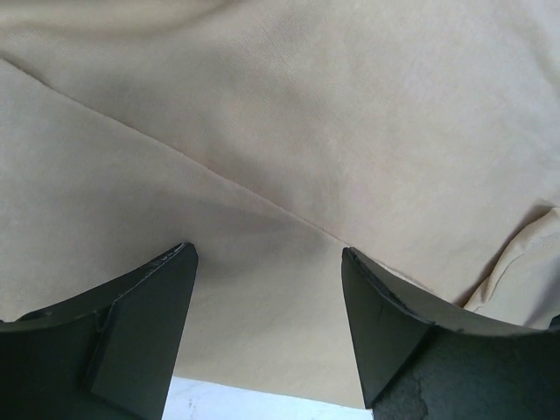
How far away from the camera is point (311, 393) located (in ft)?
0.719

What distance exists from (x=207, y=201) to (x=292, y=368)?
120 mm

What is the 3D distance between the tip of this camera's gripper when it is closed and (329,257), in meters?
0.045

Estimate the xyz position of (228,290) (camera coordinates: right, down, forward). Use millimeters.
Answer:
(-24, 37, 165)

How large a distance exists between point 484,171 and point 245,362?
174 millimetres

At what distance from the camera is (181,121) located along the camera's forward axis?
12.9cm

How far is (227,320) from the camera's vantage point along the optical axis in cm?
17.2

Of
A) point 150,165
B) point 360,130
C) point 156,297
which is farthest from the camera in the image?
point 360,130

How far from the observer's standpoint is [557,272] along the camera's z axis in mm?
274

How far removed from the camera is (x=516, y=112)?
7.47 inches

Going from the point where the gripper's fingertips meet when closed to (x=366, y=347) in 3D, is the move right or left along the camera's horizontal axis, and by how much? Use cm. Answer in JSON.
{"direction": "right", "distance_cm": 3.2}

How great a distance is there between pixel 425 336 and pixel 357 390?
7.95 inches

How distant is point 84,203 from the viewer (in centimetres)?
12.7

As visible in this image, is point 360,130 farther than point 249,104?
Yes

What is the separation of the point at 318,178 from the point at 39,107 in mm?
110

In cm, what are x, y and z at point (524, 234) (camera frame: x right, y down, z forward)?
(17.1, 1.4, 23.6)

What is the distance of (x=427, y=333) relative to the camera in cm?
6.3

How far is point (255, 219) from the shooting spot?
15.6 cm

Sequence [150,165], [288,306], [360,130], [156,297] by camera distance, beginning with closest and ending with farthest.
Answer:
[156,297] < [150,165] < [360,130] < [288,306]

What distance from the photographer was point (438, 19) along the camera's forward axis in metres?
0.151

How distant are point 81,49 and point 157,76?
0.94 inches

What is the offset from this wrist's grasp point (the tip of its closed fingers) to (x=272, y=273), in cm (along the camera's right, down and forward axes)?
(0.2, 1.2, 2.2)

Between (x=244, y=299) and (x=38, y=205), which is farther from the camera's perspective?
(x=244, y=299)

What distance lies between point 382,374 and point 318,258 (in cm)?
9.1

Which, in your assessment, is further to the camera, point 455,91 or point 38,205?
point 455,91

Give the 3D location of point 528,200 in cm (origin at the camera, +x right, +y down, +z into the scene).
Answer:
(16.5, -0.9, 22.4)

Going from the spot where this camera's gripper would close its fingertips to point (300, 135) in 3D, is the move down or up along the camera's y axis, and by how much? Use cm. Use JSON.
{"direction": "up", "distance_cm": 5.1}
